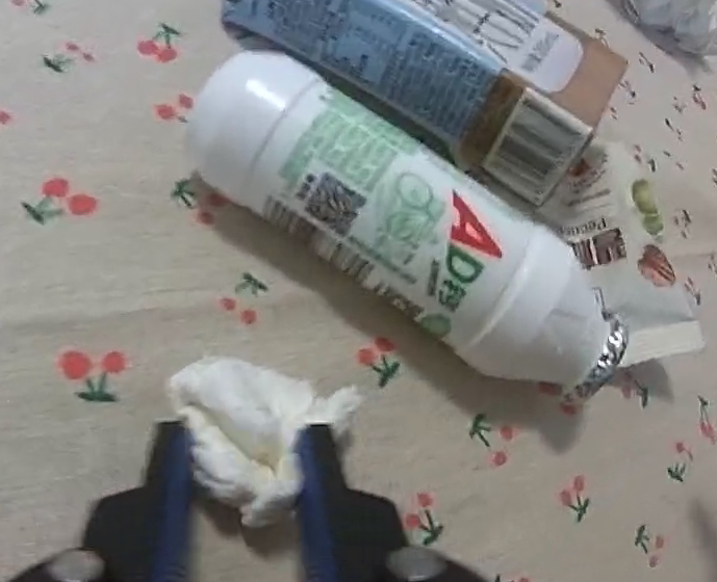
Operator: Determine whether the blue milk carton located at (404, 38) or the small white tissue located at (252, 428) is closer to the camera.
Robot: The small white tissue
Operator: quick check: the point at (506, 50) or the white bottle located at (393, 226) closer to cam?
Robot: The white bottle located at (393, 226)
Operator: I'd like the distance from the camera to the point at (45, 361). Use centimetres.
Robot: 12.3 cm
